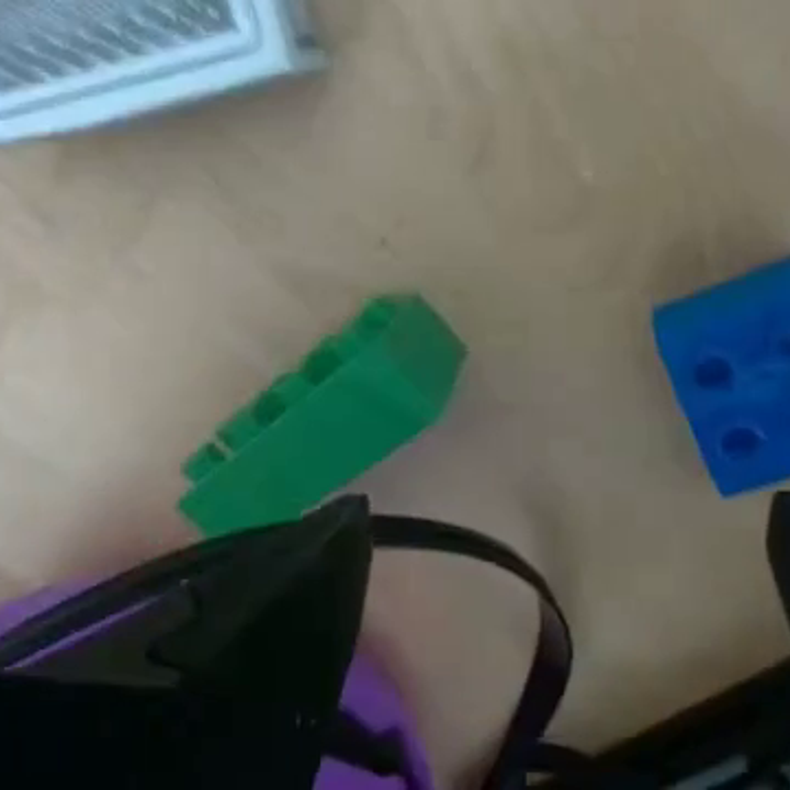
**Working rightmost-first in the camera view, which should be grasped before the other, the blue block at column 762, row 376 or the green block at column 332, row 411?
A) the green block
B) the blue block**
B

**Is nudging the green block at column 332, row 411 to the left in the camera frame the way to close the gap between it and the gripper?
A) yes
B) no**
B

